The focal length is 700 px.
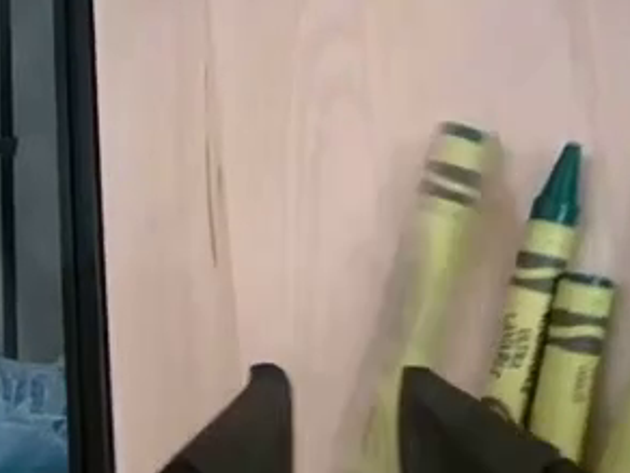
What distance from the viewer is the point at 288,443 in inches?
3.21

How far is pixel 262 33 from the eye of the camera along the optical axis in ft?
0.599

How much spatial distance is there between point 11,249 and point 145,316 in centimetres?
170.1

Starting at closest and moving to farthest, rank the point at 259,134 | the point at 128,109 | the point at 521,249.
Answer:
1. the point at 521,249
2. the point at 259,134
3. the point at 128,109

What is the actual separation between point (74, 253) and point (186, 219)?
53mm

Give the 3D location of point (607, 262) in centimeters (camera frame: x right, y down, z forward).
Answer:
(5.0, 0.5, 12.2)

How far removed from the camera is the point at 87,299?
0.214 m

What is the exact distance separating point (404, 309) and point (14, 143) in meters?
1.892

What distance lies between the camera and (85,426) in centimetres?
20.6

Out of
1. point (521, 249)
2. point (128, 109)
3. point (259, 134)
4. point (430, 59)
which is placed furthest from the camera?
point (128, 109)

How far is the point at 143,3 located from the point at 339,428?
0.144 meters

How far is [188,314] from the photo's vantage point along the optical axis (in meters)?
0.185

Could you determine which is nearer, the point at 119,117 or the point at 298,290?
the point at 298,290

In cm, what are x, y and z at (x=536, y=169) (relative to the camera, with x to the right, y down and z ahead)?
(4.1, -1.2, 13.2)

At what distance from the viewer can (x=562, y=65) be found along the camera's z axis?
0.435 ft

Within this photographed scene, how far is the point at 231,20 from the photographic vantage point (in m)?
0.191

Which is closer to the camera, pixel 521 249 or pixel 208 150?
pixel 521 249

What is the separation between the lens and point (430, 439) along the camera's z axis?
0.085 meters

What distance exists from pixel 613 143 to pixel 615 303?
28mm

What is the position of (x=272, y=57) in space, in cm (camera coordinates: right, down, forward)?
(-1.1, -4.5, 17.9)

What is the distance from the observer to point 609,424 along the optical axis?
115 mm

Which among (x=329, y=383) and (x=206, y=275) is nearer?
(x=329, y=383)

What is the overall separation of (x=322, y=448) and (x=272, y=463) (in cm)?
8.4
